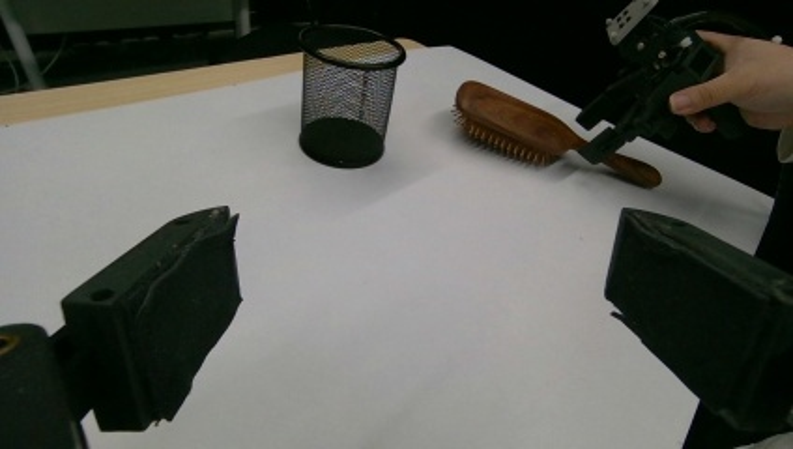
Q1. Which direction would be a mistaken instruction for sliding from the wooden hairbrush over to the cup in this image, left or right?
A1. right

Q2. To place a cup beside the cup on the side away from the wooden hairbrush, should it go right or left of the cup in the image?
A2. left

